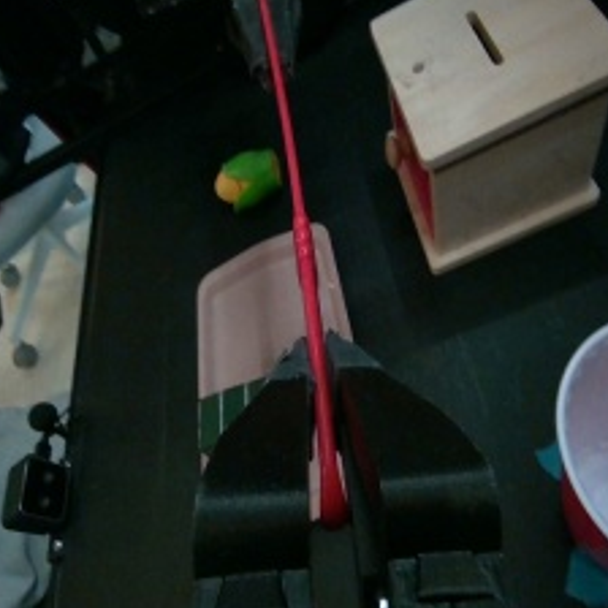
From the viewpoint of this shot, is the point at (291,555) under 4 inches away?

Yes.

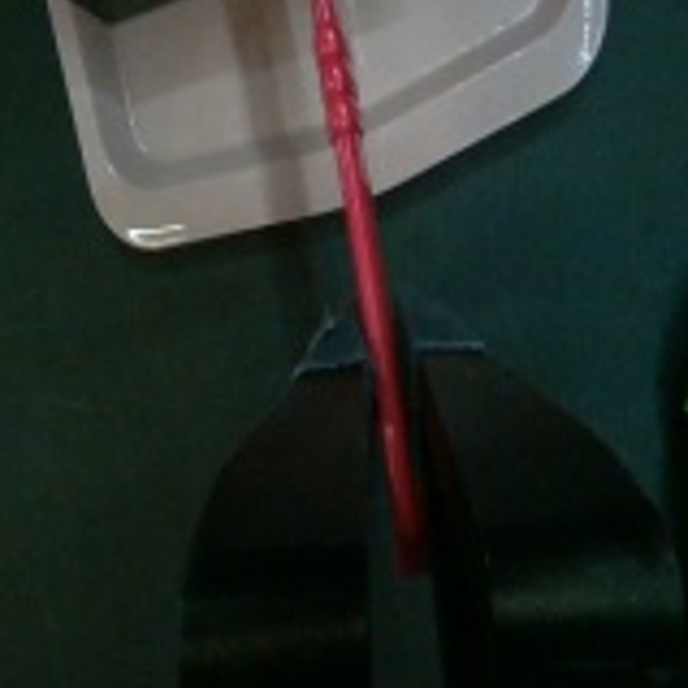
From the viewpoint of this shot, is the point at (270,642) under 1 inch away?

No.

